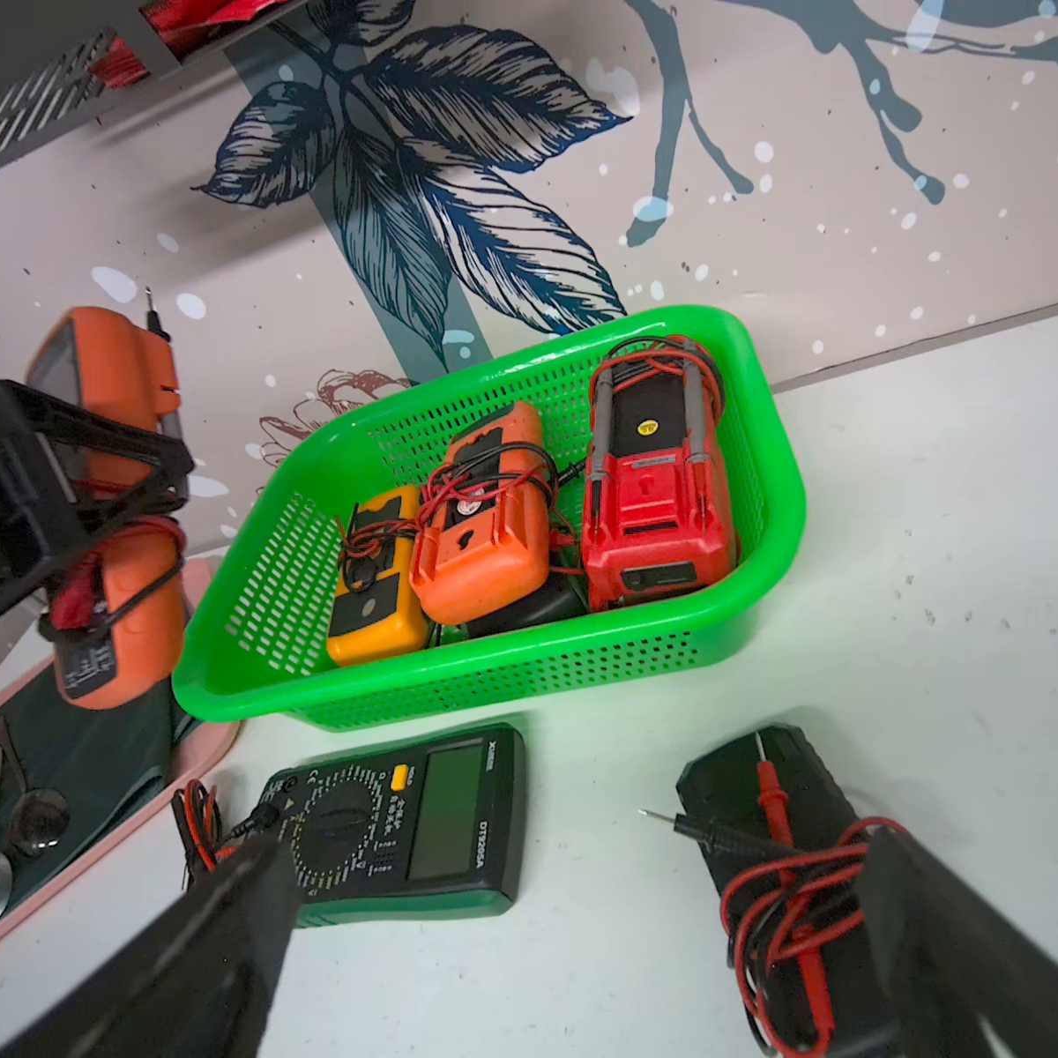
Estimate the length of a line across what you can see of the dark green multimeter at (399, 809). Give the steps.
Real size ≈ 8.8 cm
Opposite edges: (387, 749), (422, 919)
Size in the image = √((422 − 387)² + (919 − 749)²) = 174 px
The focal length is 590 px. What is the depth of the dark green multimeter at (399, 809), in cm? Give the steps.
Distance from the camera = focal length × real size / size in the image = 590 × 8.8 / 174 = 29.8 cm
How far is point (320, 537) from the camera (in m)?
0.484
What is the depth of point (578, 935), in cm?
27.9
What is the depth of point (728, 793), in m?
0.268
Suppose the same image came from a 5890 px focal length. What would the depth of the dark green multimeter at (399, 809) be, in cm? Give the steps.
Distance from the camera = focal length × real size / size in the image = 5890 × 8.8 / 174 = 297.9 cm
